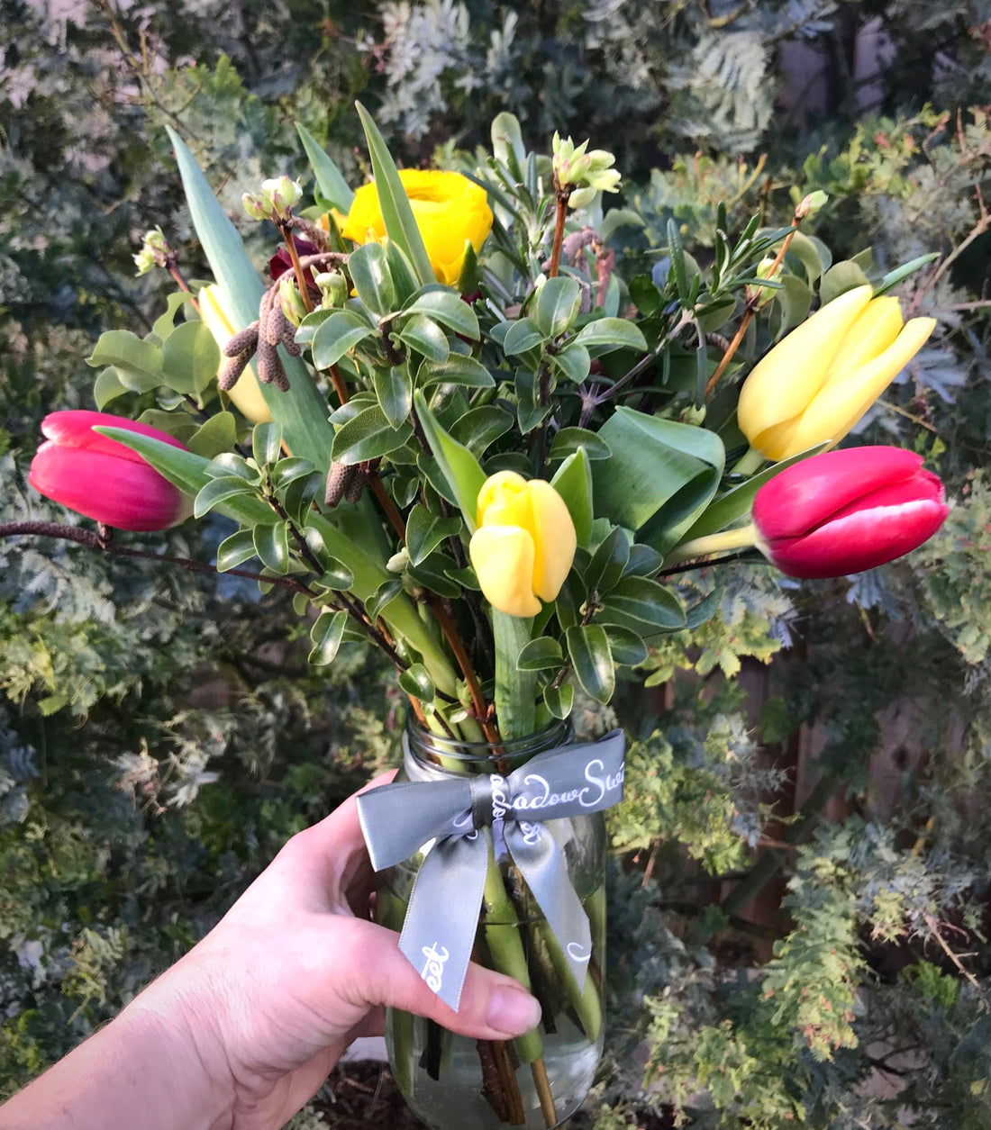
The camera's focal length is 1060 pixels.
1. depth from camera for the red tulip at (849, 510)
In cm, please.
33.8
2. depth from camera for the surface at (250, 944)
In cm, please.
48.3
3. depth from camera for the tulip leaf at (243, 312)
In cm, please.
39.1
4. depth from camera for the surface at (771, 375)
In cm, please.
36.9
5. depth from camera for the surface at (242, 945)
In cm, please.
48.4
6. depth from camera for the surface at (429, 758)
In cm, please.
45.8
